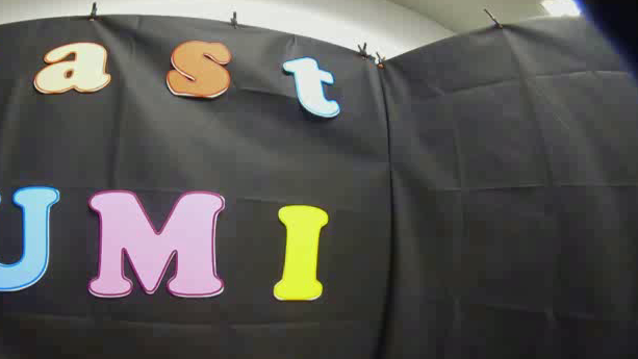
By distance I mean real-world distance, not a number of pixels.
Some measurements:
Distance between the spot at pixel column 367, row 225 and the spot at pixel column 366, row 40 please -> ~95.6 cm.
Next: the spot at pixel column 366, row 40 or the spot at pixel column 296, row 288, which is closer to the camera? -> The spot at pixel column 296, row 288.
So how far away from us is the spot at pixel column 77, row 213 in this picture? -> ~72.2 cm.
What's the camera's distance to the spot at pixel column 162, row 55? -> ~97.3 cm.
Estimate the distance from the camera to the spot at pixel column 134, row 353. -> ~68.1 cm.
